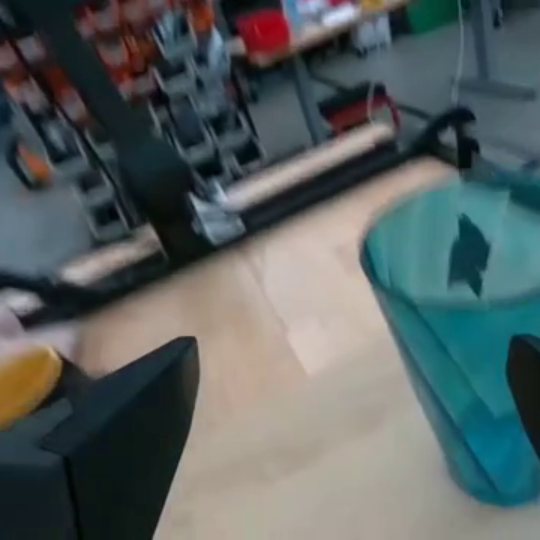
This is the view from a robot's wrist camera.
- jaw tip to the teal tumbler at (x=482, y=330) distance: 7.1 centimeters.
